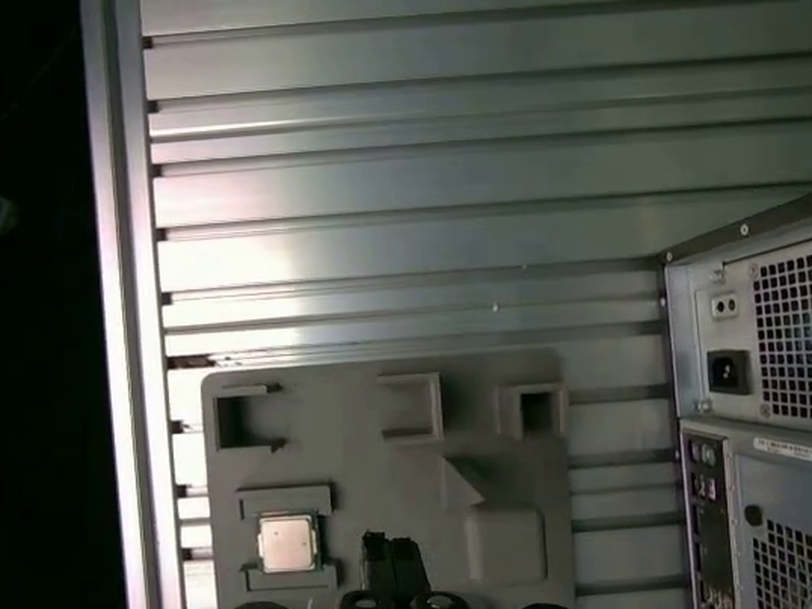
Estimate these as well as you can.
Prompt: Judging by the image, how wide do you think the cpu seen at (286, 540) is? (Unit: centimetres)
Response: Probably around 3 centimetres.

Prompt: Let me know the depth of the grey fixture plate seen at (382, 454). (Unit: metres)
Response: I'd say 0.36 metres.

